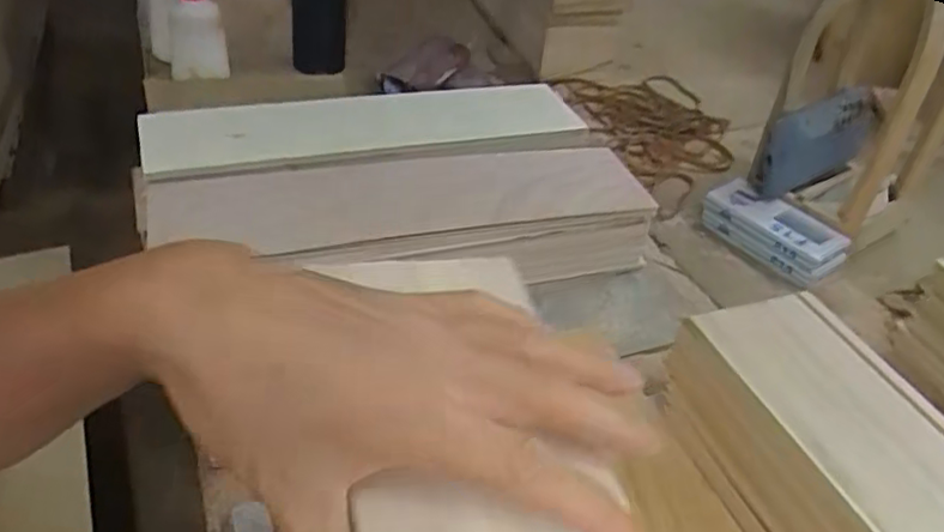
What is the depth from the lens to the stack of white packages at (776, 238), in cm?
69.3
